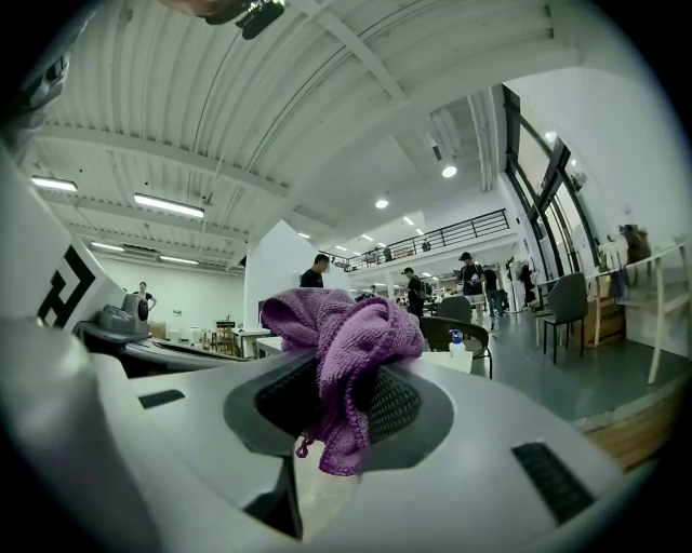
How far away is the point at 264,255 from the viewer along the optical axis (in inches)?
141.16

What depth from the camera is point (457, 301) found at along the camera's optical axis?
181.0 centimetres

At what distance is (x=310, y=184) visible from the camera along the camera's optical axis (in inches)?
77.44

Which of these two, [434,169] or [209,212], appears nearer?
[209,212]

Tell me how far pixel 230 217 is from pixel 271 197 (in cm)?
125.1

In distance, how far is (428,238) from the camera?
19.319ft

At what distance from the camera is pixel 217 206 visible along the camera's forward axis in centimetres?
242.3

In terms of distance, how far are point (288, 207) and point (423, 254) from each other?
5366 mm

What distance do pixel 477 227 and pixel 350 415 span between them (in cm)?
688.3

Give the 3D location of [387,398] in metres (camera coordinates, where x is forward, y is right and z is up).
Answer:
(0.068, 0.022, -0.063)

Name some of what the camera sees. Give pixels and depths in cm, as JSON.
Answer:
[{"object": "purple cloth", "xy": [348, 329], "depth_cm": 8.2}]

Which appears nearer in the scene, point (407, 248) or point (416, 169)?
point (416, 169)

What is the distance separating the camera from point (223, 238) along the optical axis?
10.343 feet

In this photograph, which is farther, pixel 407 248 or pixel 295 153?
pixel 407 248

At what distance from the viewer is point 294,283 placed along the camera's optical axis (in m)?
4.28

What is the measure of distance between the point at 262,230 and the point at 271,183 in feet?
4.15

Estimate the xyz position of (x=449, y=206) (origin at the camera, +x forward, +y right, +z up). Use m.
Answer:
(5.415, 4.095, 2.510)

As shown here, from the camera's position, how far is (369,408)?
0.261 feet
